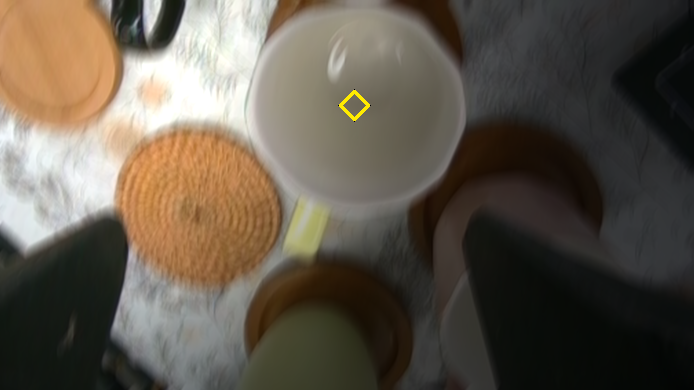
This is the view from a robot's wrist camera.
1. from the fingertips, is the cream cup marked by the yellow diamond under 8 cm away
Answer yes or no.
no
